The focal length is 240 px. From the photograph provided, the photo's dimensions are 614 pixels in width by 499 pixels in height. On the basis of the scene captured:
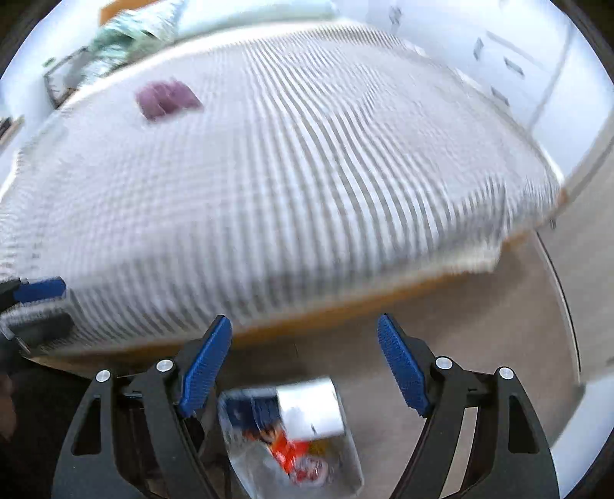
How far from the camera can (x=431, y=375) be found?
6.7 cm

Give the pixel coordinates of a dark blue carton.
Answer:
[245,408]

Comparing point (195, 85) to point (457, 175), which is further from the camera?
point (195, 85)

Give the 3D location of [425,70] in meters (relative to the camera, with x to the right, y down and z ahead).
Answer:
(0.263, -0.403, 0.344)

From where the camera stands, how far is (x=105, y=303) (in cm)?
11.8

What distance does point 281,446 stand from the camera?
1.100ft

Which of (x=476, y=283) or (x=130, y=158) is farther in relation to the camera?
(x=476, y=283)

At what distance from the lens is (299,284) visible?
0.148 m

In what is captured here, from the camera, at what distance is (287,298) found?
15.6 cm

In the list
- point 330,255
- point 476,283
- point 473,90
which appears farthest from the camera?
point 476,283

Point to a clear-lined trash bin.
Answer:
(349, 461)

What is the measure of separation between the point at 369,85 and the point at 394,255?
0.823 feet

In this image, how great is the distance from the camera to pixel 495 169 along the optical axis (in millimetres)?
179

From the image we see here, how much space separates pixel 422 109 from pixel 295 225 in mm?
237

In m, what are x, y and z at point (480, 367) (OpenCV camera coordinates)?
(0.483, 0.311, 0.456)

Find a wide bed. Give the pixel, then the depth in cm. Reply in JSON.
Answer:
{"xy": [291, 169], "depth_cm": 15.5}

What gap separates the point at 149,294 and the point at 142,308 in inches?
0.59

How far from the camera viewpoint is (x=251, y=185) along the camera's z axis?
146 mm

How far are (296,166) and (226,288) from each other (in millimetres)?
94

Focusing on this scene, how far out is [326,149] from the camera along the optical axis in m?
0.167
